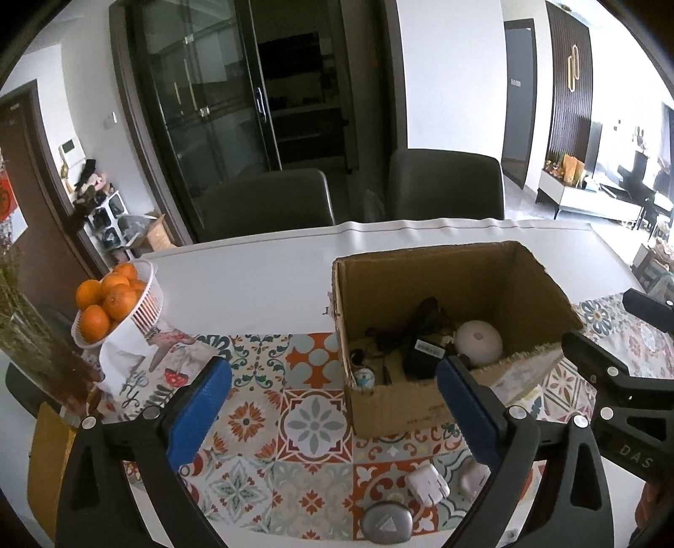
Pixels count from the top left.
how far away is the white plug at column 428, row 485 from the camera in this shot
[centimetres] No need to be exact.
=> approx. 19 cm
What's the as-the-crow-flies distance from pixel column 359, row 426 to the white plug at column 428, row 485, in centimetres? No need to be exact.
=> approx. 10 cm
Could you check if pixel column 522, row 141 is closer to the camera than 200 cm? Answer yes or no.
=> no
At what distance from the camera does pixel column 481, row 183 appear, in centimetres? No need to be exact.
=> approx. 66 cm
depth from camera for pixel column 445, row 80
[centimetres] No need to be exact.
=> approx. 91 cm
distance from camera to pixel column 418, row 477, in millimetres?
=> approx. 195 mm
